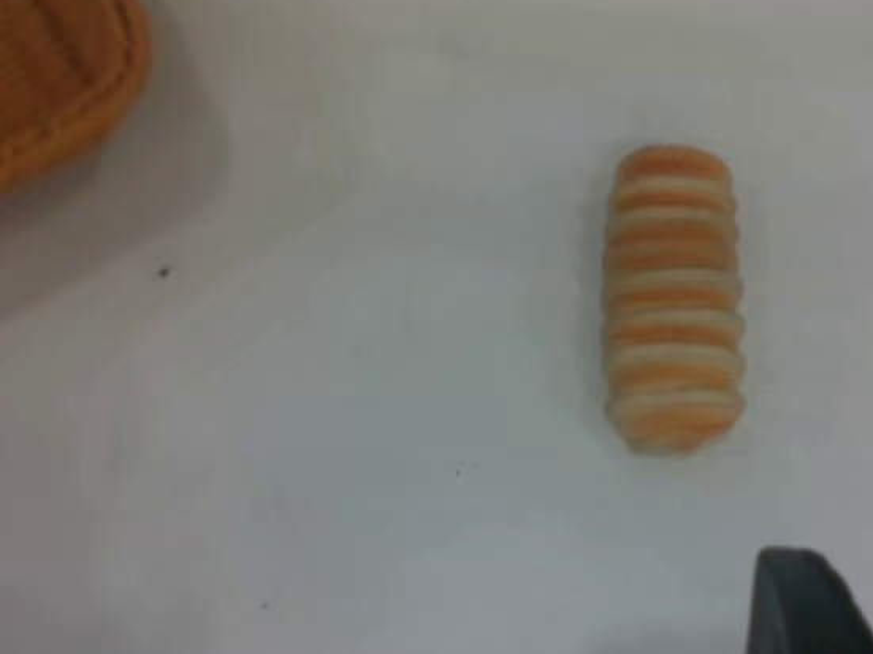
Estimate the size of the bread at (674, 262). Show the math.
Physical size ≈ 14.2 cm
Endpoints: (674, 146), (674, 452)
Apparent size = 452 - 146 = 306 px
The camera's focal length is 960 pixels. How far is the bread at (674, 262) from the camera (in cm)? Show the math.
Depth = focal length * physical size / apparent size = 960 * 14.2 / 306 = 44.5 cm
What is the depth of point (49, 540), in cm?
44.0
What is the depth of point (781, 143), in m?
0.487
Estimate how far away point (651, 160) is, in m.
0.446
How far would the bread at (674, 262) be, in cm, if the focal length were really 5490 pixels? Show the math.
Depth = focal length * physical size / apparent size = 5490 * 14.2 / 306 = 254.8 cm
